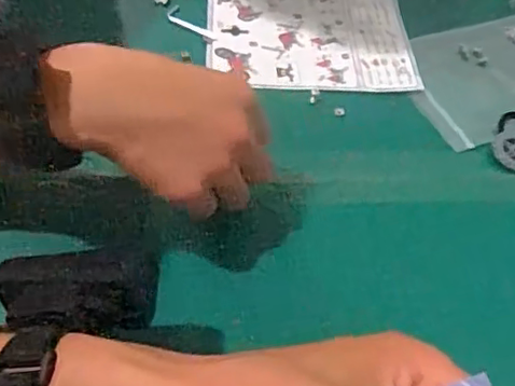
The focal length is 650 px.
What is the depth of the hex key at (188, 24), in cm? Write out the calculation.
Edge pixels: (166, 13), (216, 40)
True size: about 4.7 cm
Size in the image = sqrt((216 - 166)^2 + (40 - 13)^2) = 57 px
Distance = focal length * true size / size in the image = 650 * 4.7 / 57 = 53.6 cm
